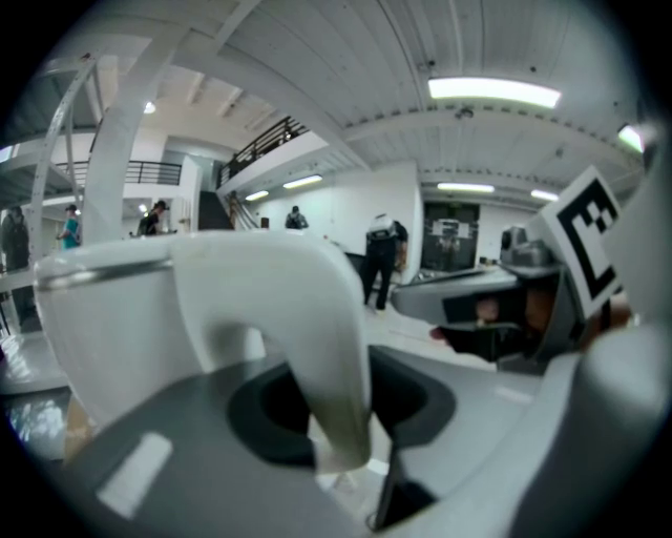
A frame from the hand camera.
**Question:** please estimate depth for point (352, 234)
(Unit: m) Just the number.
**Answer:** 3.44

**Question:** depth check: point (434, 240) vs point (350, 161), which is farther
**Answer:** point (434, 240)

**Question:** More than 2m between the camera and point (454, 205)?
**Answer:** Yes.

